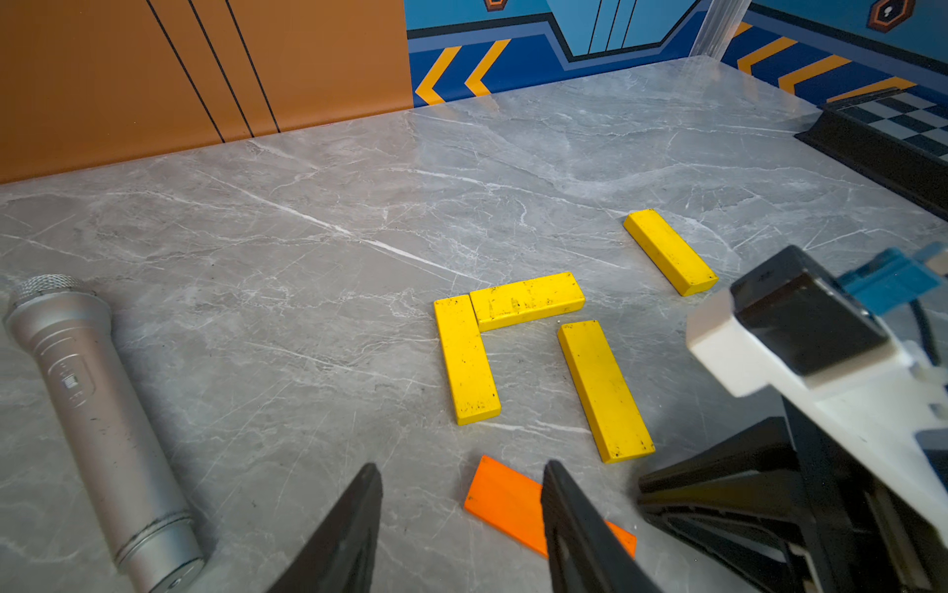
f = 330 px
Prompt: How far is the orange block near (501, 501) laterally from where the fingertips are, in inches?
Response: right by 0.8 in

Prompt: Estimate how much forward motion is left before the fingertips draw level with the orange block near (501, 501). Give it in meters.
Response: 0.054 m

